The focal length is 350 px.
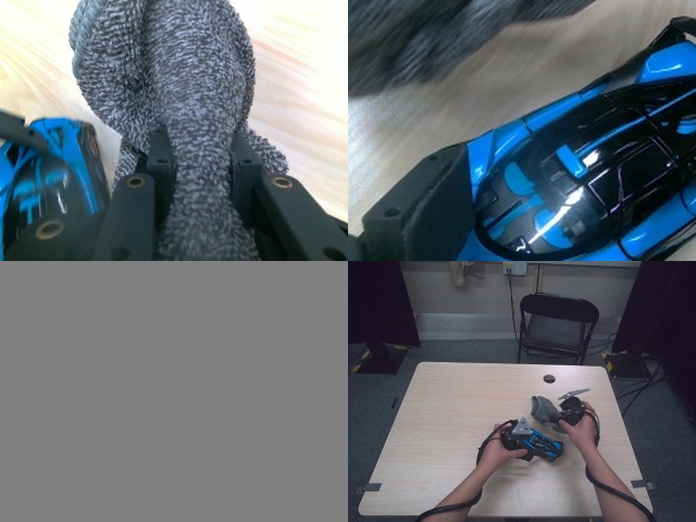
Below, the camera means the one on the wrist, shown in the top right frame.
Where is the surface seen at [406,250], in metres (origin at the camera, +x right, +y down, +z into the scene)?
(-0.020, 0.021, 0.062)

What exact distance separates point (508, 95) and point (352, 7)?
0.246 feet

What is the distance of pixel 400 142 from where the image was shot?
15.3 centimetres

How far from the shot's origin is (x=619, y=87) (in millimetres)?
124

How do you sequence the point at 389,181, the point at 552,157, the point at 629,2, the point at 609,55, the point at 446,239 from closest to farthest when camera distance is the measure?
the point at 446,239, the point at 552,157, the point at 389,181, the point at 609,55, the point at 629,2

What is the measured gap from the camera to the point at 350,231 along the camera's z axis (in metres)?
0.128

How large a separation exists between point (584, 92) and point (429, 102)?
75mm

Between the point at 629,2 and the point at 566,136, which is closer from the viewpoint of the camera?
the point at 566,136

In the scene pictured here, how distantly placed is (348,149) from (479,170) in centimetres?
7.1

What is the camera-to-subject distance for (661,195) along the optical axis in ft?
0.318

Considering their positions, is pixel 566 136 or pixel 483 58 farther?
pixel 483 58

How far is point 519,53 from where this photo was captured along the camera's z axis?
0.598 ft

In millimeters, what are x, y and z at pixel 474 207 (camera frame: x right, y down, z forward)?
(-13, 21, 98)

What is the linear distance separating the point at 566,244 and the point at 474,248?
0.081ft

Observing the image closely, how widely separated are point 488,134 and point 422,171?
4.2 centimetres

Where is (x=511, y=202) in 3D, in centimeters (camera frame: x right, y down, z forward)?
(-0.3, 2.1, 10.4)

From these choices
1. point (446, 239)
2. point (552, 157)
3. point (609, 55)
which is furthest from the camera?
point (609, 55)

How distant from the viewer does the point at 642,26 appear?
0.190m

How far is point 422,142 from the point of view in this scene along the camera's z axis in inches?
5.97

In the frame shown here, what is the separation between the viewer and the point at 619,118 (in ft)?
0.349

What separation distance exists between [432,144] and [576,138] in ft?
0.234

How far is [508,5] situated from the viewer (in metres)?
0.120
